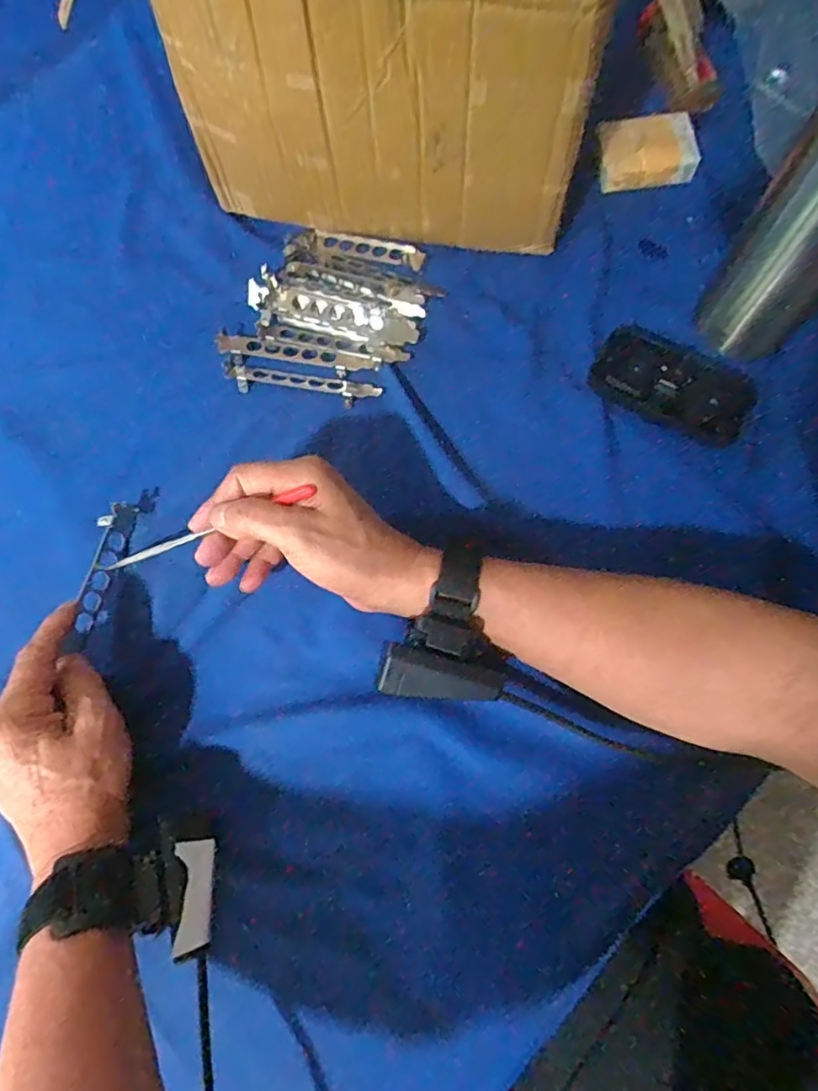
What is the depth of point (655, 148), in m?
0.464
